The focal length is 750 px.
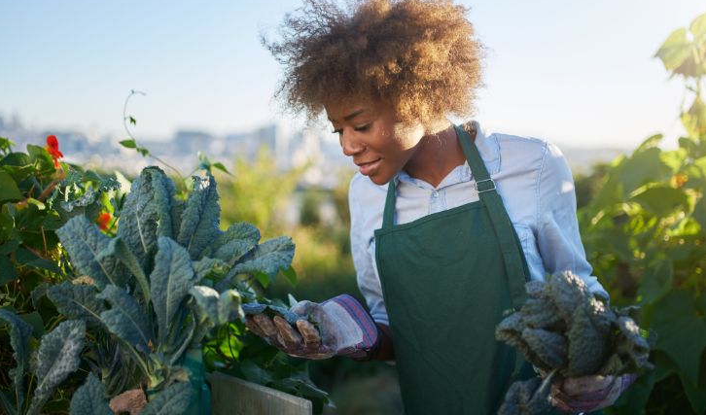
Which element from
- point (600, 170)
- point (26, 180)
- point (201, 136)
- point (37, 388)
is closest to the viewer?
point (37, 388)

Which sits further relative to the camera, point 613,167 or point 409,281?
point 613,167

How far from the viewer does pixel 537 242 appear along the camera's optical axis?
4.85 feet

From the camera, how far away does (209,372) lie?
134 cm

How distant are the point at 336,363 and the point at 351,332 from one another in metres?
3.40

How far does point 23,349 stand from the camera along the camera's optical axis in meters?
1.05

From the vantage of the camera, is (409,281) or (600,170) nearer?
(409,281)

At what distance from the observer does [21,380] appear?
3.42ft

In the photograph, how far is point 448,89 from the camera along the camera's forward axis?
1482 millimetres

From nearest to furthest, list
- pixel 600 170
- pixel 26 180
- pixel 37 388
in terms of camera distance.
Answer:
pixel 37 388
pixel 26 180
pixel 600 170

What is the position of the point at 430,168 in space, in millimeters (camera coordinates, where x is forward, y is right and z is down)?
(1554, 160, -81)

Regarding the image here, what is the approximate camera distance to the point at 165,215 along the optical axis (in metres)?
1.02

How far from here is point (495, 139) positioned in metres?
1.55

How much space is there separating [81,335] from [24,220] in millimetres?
332

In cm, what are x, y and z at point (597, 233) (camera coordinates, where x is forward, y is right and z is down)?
(233, 76, 8)

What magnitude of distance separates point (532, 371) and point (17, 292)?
94 cm

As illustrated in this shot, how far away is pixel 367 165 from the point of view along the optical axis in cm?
143

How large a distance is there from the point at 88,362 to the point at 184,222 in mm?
261

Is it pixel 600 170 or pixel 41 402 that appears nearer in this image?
pixel 41 402

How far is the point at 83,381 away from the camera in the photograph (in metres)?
1.17

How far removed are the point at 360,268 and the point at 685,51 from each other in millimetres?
1269

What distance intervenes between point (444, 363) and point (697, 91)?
4.47ft

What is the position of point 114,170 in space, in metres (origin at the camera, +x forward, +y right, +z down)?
(1.39, -0.44, -0.07)
